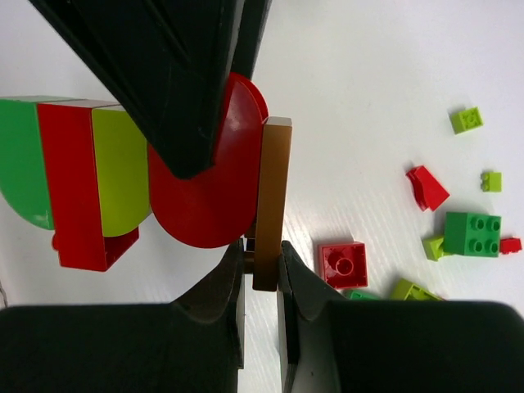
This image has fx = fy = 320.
(1) Planning a pinch grasp on the red lego at 430,192: how wide is it? Measure in centimetres. Round it.
Solution: 2
(2) Tell me the actual length of the red lego at 430,192. Measure in centimetres. Round it.
Solution: 3
(3) Does the green brick at 472,233 fit in 1.9 cm of space side to side? Yes or no?
Solution: no
(4) Please tell me the depth of the green brick at 472,233 as seen from the camera. Measure in centimetres. Round it.
Solution: 23
